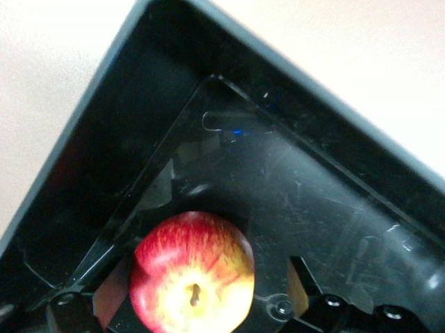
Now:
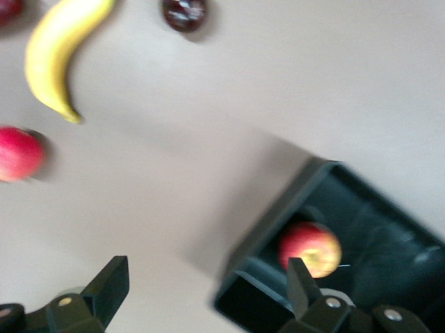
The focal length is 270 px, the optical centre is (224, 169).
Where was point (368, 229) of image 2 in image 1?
[330, 231]
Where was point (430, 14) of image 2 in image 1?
out of view
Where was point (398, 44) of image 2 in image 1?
out of view
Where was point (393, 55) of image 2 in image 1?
out of view
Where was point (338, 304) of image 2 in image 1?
on the gripper
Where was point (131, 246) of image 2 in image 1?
out of view
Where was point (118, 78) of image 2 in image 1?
out of view
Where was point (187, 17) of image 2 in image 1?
out of view
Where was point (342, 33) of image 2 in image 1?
out of view
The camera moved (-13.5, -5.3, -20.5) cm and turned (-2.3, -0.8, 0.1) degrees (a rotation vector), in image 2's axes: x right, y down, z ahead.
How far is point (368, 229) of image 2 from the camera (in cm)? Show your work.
In image 1: (330, 231)
Lens distortion: small
With the camera's turn undone = (330, 231) rotated by (2.3, 0.8, -0.1) degrees = (334, 220)
Shift in x = 334 − 368 = -34 px
Pixels from centre = 334 − 224 = 110 px
Depth = (focal length × move right − pixels from centre × move ahead) ÷ shift = (270 × (-13.5) − 110 × (-20.5)) ÷ (-34) = (-3645 − (-2255)) ÷ (-34) = -1390 ÷ (-34) = 40.9 cm
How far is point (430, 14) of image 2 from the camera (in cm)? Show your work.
In image 1: out of view, so can't triangulate
Depth by eye ≈ 33.4 cm
